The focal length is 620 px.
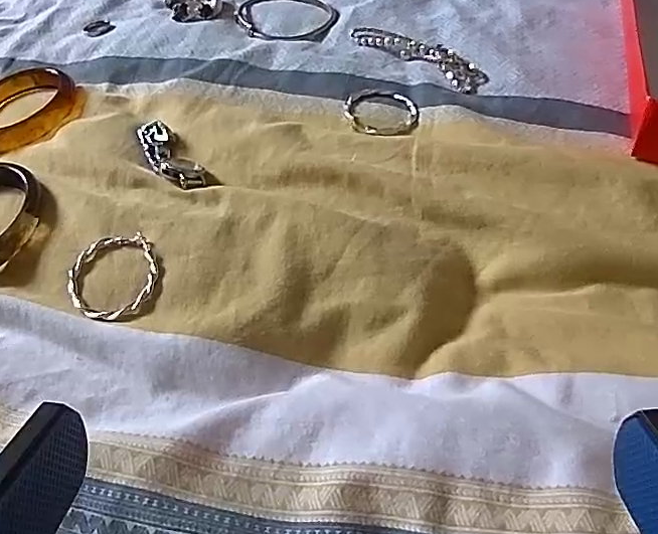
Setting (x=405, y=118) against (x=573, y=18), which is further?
(x=573, y=18)

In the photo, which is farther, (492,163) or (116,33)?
(116,33)

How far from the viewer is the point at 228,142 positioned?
31.0 centimetres

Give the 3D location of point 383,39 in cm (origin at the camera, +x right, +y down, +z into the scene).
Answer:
(3.5, -14.5, 37.8)

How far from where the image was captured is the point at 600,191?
0.268m

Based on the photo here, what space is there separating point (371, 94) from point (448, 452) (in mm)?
217

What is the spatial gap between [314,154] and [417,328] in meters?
0.108

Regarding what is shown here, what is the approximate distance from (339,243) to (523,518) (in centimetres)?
13.5

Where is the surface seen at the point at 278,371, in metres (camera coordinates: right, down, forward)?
(-0.019, 0.039, 0.229)

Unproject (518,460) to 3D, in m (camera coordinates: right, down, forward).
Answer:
(0.060, 0.062, 0.185)

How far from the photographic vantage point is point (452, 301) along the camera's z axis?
0.248m

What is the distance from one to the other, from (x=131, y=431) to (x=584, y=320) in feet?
0.577

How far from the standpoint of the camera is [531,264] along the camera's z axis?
0.837 ft

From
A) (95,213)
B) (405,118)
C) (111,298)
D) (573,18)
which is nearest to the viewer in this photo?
(111,298)

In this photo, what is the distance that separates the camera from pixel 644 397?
0.203 metres

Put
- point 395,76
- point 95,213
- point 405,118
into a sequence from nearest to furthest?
point 95,213 < point 405,118 < point 395,76

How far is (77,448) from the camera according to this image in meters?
0.103

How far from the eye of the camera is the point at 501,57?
358mm

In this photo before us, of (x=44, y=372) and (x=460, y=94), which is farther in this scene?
(x=460, y=94)

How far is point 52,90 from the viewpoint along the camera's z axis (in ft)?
1.162

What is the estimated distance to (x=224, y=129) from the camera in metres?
0.317

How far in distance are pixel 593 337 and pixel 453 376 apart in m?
0.059

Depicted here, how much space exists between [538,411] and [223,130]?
211mm
